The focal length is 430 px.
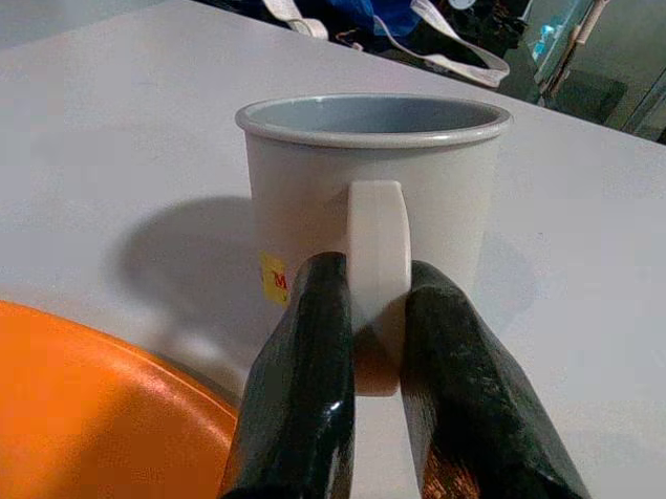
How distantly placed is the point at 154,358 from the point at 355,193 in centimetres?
9.4

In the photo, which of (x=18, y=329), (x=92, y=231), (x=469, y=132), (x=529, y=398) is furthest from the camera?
(x=92, y=231)

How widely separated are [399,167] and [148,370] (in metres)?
0.099

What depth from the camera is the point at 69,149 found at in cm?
23.1

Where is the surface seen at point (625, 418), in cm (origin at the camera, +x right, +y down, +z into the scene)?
(11.5, 6.7, 16.8)

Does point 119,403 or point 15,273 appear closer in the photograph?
point 119,403

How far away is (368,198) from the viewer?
95mm

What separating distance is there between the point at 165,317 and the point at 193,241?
1.76 inches

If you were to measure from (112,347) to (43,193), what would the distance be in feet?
0.354

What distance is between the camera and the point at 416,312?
7.4cm

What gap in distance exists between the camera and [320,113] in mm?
179

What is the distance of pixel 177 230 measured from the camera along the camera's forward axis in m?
0.199

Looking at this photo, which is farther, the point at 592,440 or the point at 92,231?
the point at 92,231

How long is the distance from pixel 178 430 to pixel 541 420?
102 millimetres

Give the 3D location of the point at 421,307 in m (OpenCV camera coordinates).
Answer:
(0.015, 0.010, 0.074)

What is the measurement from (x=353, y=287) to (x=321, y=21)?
55.9 centimetres

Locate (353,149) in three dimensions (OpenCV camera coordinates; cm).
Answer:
(0.5, -2.4, 10.3)

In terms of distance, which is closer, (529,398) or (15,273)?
(529,398)

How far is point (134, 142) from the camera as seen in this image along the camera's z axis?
0.813ft

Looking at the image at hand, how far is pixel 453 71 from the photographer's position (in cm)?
51.5

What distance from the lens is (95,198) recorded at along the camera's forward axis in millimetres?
205

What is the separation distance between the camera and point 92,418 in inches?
4.81

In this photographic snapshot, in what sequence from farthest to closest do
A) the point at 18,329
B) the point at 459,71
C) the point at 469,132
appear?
the point at 459,71 > the point at 18,329 > the point at 469,132
